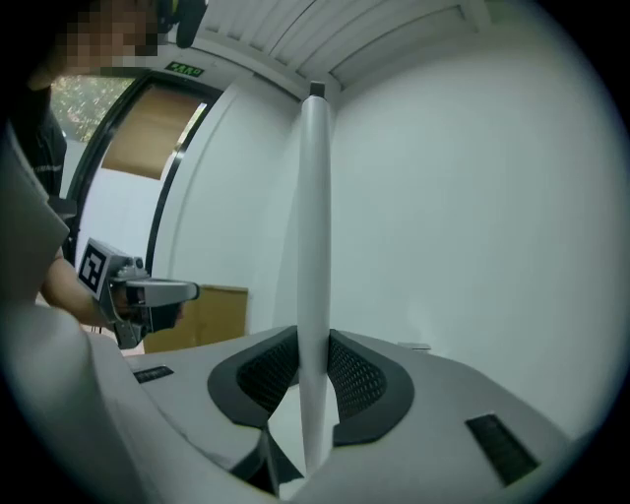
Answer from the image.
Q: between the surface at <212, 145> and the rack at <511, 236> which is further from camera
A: Not visible.
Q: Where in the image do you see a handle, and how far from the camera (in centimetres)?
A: <316, 246>, 9.7 centimetres
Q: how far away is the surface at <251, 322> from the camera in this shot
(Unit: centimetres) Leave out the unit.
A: 89.4
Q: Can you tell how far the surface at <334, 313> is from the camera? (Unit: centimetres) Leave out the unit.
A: 69.5
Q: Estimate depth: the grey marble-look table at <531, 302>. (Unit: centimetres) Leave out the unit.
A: Not in frame.
